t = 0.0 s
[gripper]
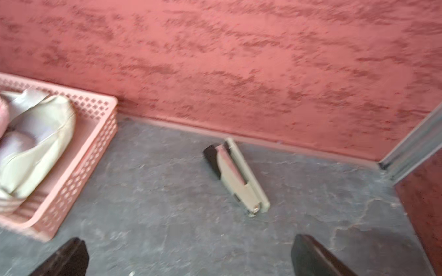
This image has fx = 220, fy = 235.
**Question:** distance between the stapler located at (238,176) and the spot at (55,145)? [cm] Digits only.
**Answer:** 33.0

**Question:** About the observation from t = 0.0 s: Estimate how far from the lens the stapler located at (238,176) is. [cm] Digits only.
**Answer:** 42.6

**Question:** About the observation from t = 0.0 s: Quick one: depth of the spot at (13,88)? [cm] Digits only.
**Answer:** 42.8

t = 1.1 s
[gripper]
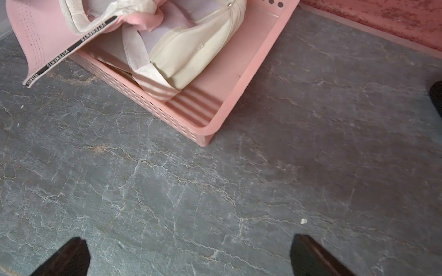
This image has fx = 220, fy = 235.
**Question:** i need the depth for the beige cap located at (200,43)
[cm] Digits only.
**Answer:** 26.1

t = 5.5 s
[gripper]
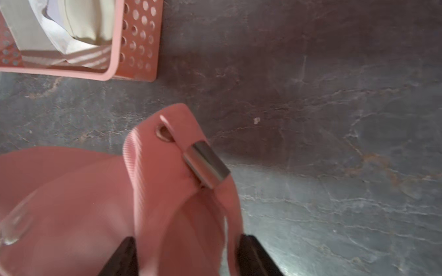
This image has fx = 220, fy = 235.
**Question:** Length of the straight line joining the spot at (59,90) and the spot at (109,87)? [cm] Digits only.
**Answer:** 12.2

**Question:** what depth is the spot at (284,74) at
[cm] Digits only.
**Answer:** 22.1

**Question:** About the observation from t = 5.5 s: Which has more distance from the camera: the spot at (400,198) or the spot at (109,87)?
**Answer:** spot at (109,87)

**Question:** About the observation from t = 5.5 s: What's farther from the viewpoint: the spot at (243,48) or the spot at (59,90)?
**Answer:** spot at (59,90)

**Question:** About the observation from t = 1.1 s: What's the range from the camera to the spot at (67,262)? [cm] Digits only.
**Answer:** 7.5

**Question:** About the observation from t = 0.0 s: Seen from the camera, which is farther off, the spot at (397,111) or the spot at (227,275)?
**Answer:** spot at (397,111)

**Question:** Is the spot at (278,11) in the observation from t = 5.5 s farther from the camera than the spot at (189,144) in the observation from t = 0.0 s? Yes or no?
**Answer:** No.

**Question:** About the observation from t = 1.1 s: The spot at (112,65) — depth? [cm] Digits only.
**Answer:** 28.1

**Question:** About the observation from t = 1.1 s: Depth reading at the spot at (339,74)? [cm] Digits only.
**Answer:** 33.7

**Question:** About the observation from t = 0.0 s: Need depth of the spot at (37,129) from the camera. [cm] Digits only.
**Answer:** 39.1

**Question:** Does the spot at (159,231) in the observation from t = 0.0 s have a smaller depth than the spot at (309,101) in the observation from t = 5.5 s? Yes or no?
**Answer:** No.

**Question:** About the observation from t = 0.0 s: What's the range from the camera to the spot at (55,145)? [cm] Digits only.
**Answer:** 34.2

